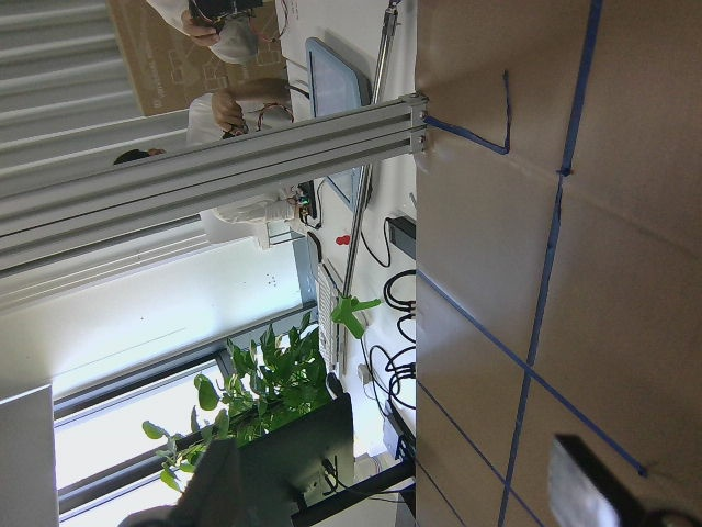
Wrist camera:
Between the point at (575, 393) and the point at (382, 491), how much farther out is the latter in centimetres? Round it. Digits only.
67
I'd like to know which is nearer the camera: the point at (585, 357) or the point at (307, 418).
point at (585, 357)
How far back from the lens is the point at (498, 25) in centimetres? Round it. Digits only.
47
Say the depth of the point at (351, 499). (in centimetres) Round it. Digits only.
120
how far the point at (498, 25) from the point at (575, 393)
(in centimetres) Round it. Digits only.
38
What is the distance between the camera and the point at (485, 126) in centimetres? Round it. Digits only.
53
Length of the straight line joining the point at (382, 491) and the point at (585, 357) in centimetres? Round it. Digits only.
85
